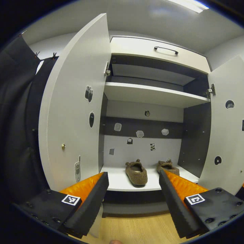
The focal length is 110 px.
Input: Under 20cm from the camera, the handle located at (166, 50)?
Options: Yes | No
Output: No
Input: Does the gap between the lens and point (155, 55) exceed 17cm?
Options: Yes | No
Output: Yes
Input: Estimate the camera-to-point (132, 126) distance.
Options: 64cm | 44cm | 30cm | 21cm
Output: 64cm
